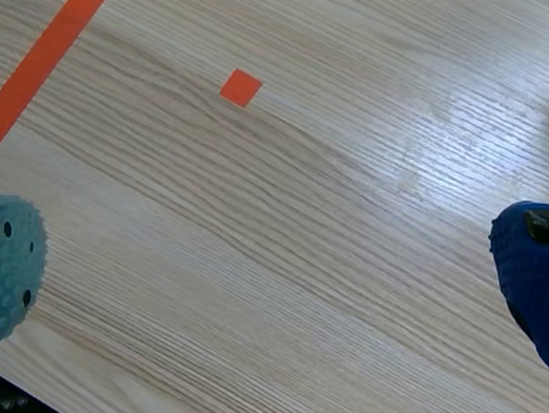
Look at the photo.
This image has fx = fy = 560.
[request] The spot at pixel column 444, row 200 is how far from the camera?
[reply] approximately 32.3 cm
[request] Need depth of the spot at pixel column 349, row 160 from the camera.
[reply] approximately 33.2 cm
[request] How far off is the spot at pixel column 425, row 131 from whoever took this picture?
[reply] approximately 33.3 cm
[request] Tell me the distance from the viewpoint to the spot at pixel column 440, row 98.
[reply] approximately 33.7 cm
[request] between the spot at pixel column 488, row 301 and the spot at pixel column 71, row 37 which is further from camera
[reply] the spot at pixel column 71, row 37
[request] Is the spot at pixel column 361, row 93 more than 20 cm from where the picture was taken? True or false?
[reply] true
